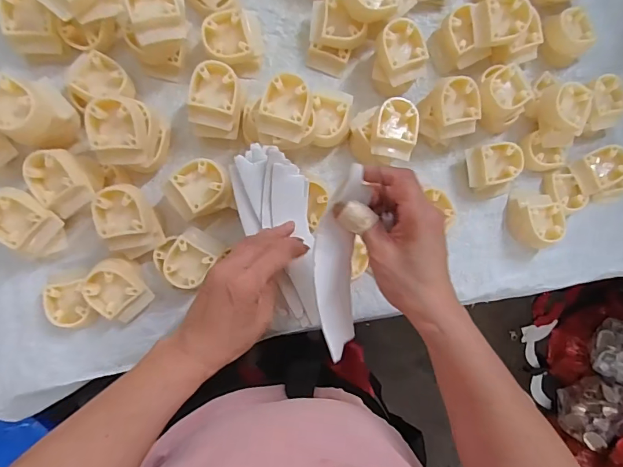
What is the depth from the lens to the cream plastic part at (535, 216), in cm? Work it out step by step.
Edge pixels: (505, 220), (566, 220)
True size across the view: about 7.4 cm
Size in pixels = 566 - 505 = 61 px
Focal length: about 420 px
Distance from the camera = focal length * true size / size in pixels = 420 * 7.4 / 61 = 51.0 cm
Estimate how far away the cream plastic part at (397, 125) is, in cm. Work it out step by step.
Edge pixels: (394, 97), (394, 159)
True size across the view: about 6.8 cm
Size in pixels = 159 - 97 = 62 px
Distance from the camera = focal length * true size / size in pixels = 420 * 6.8 / 62 = 46.1 cm
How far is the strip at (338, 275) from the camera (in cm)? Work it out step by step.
Edge pixels: (356, 163), (332, 359)
True size across the view: about 15.6 cm
Size in pixels = sqrt((356 - 332)^2 + (359 - 163)^2) = 197 px
Distance from the camera = focal length * true size / size in pixels = 420 * 15.6 / 197 = 33.3 cm
